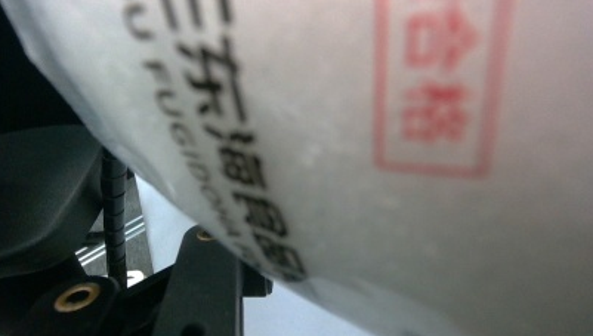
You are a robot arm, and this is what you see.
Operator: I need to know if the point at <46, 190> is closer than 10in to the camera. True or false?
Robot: true
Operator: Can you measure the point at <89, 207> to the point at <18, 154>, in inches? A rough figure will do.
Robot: Around 2in, point to point.
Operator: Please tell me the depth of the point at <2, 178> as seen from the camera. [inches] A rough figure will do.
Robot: I'd estimate 6in.
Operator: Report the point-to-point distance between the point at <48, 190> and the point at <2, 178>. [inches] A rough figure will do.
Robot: Best guess: 1in.
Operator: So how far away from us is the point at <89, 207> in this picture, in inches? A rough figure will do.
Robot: Approximately 6in.
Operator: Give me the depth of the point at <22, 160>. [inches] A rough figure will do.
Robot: It's 7in away.
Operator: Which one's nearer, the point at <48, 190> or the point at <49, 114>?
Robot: It looks like the point at <48, 190> is nearer.
